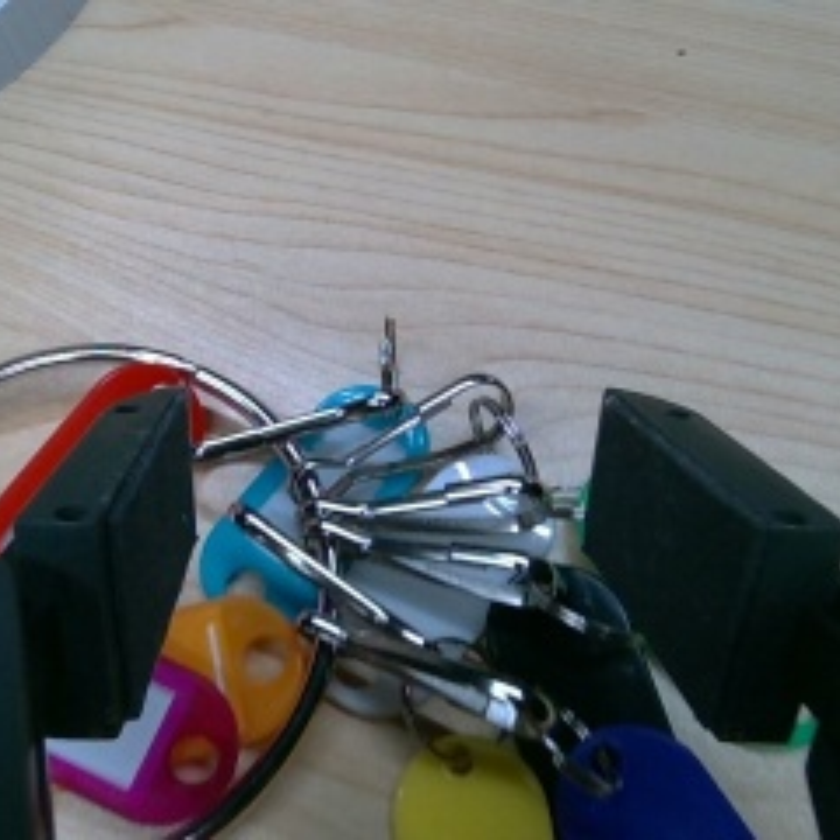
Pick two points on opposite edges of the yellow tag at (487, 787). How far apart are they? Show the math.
Real span ≈ 1.9 cm
Opposite edges: (400, 787), (540, 787)
Span in the image = 540 - 400 = 140 px
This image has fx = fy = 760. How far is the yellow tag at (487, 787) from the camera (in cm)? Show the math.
Distance from the camera = focal length · real span / span in the image = 760 · 1.9 / 140 = 10.3 cm
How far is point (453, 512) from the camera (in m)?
0.116
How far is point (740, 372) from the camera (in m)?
0.137
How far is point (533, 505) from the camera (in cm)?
11.3
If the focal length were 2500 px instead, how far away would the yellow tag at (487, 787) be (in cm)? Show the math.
Distance from the camera = focal length · real span / span in the image = 2500 · 1.9 / 140 = 33.9 cm
